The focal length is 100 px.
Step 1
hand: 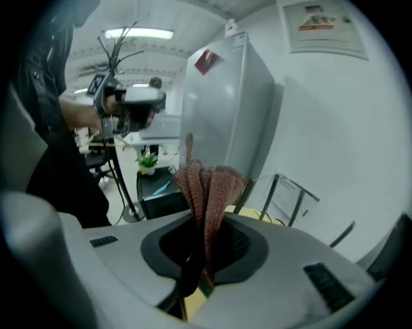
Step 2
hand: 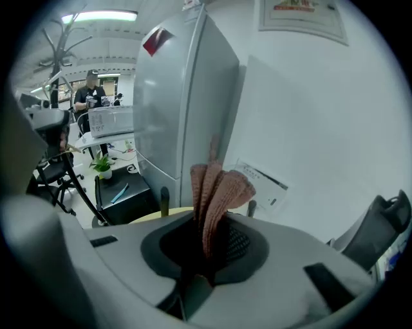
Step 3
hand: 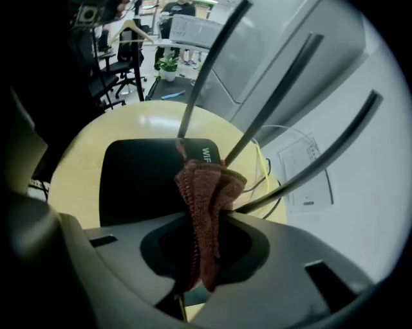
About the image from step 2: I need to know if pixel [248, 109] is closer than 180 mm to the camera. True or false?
False
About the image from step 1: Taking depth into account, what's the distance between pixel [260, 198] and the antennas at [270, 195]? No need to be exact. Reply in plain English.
The distance is about 566 mm.
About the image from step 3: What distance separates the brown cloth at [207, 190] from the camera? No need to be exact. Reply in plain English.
Its depth is about 95 mm.
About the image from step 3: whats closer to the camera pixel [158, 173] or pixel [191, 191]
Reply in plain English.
The nearer one is pixel [191, 191].
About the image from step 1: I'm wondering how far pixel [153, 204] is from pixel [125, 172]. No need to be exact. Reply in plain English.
My estimate is 1431 mm.
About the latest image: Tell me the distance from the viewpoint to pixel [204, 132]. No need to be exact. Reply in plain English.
It's roughly 228 mm from the lens.
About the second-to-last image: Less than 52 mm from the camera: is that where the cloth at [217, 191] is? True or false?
False
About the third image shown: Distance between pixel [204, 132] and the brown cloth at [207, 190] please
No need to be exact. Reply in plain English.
I'd say 166 mm.
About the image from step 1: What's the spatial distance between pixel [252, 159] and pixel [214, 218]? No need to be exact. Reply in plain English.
Just about 827 mm.
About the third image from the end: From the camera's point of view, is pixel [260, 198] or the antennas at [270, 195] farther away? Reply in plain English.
Pixel [260, 198] is farther.
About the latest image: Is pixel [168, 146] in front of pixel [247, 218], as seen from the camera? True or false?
False
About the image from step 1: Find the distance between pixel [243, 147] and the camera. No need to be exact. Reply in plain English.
Its depth is about 585 mm.
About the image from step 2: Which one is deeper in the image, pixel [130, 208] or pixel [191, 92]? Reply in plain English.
Probably pixel [130, 208].
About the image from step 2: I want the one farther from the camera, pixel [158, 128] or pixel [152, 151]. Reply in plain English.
The farther one is pixel [152, 151].
